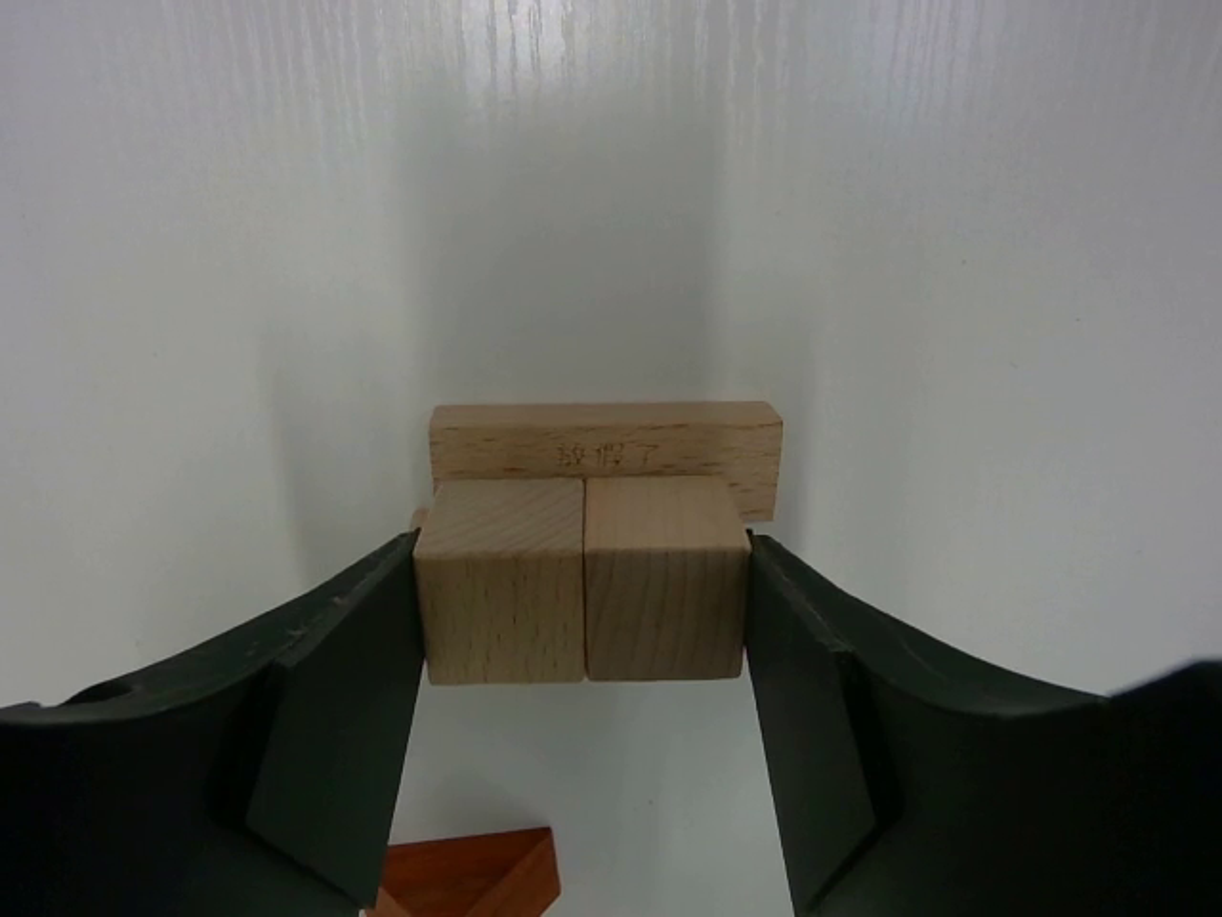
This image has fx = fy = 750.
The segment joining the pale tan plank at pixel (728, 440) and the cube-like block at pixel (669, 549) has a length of 3.6 centimeters.
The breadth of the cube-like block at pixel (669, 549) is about 2.9 centimeters.
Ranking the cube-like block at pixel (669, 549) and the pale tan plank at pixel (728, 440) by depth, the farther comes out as the pale tan plank.
